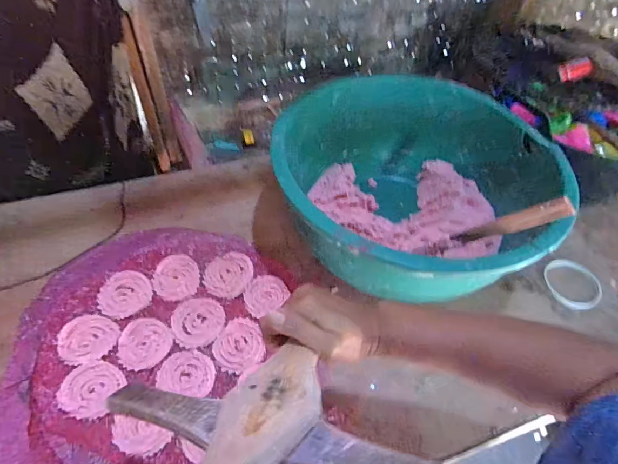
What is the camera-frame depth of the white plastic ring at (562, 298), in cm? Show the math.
Edges: (545, 285), (601, 285)
Physical span parallel to the image plane: about 9.7 cm
Apparent span = 601 - 545 = 56 px
Focal length: about 390 px
Distance from the camera = focal length * physical span / apparent span = 390 * 9.7 / 56 = 67.6 cm
